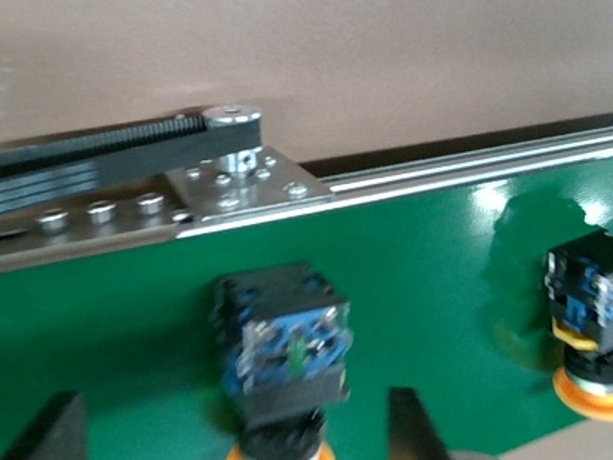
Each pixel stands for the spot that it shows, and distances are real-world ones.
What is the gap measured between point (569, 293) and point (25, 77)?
0.780 ft

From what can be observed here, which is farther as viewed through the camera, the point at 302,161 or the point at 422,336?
the point at 302,161

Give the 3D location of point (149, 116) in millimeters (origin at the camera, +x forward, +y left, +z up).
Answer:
(228, 64, 46)

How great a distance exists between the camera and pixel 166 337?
189mm

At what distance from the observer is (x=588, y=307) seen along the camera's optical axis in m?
0.251

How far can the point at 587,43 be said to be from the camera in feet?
1.035

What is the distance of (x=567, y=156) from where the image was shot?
24.4 cm

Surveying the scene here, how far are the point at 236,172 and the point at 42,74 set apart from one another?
81mm

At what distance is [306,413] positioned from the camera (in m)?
0.202

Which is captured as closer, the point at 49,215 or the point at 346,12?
the point at 49,215

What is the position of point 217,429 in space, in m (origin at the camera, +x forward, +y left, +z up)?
(0.212, 0.033, -0.072)

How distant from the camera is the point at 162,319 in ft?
0.607

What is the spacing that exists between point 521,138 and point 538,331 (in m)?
0.110

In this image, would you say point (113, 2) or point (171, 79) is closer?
point (113, 2)

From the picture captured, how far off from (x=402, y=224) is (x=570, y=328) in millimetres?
106

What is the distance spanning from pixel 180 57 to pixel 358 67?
83mm

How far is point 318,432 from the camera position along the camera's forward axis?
0.673ft

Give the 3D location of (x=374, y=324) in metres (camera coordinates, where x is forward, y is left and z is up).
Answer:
(0.225, -0.026, -0.036)

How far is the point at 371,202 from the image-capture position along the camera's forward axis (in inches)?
8.02

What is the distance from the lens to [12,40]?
0.640 feet

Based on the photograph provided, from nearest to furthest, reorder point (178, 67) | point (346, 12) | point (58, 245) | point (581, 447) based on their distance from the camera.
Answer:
point (58, 245) → point (178, 67) → point (346, 12) → point (581, 447)

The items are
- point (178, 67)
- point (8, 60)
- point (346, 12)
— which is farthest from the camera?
point (346, 12)

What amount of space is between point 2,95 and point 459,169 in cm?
17.4
